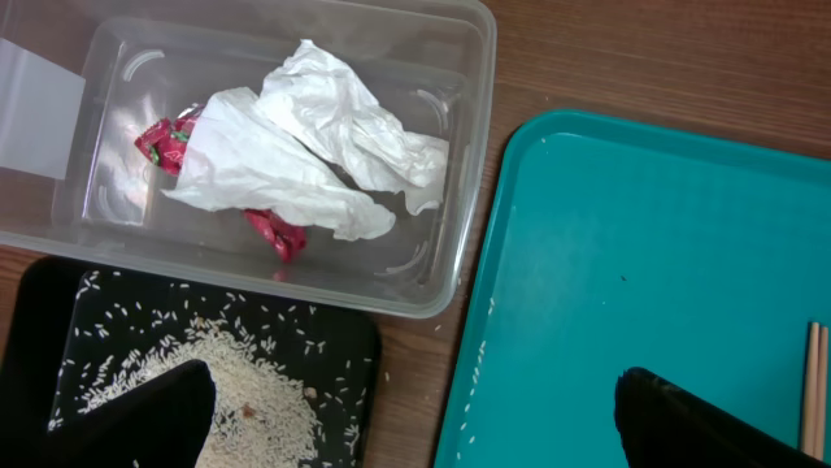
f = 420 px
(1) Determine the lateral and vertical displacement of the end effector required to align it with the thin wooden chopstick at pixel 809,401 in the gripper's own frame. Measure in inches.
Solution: 11.5 inches right, 6.9 inches down
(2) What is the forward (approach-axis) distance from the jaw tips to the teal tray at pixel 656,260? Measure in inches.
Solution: Approx. 8.4 inches
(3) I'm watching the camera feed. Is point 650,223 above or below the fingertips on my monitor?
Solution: Above
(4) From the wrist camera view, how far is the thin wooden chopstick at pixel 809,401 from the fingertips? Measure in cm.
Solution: Approx. 37.3 centimetres
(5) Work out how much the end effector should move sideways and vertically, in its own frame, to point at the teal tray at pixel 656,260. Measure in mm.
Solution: 186 millimetres right, 88 millimetres down
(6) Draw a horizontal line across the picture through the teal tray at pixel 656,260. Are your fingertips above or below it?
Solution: Below
